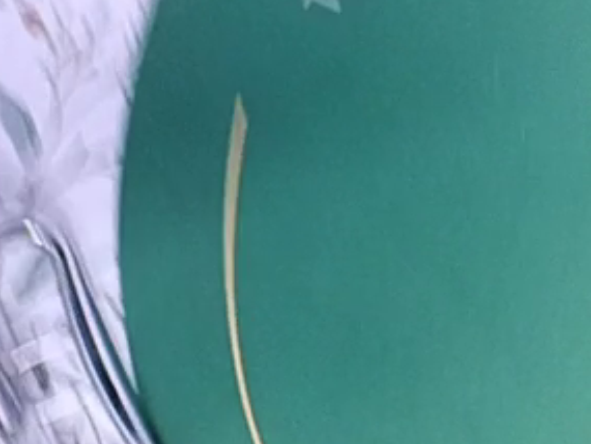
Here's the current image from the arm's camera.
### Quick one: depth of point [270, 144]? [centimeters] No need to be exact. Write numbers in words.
twenty centimetres

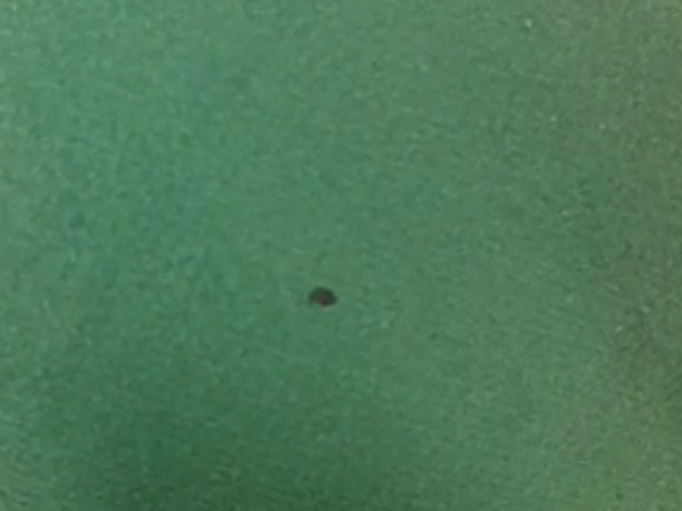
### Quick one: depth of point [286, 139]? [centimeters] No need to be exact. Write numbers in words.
nine centimetres

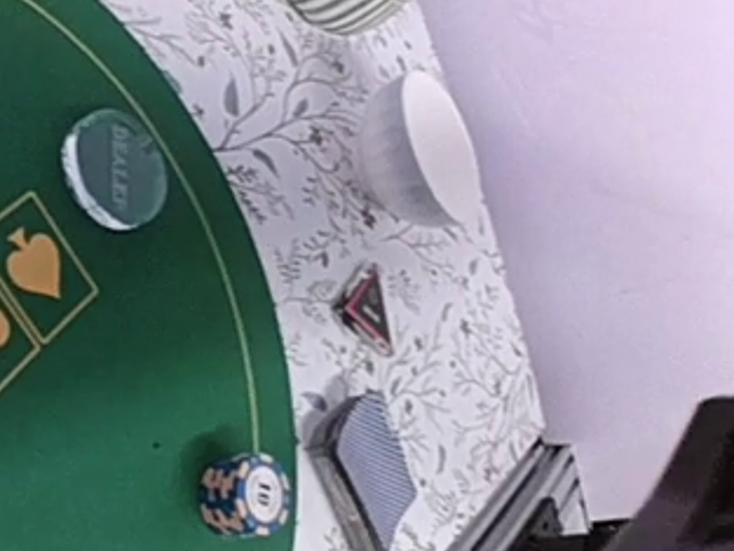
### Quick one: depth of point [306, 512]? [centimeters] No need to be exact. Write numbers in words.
forty-four centimetres

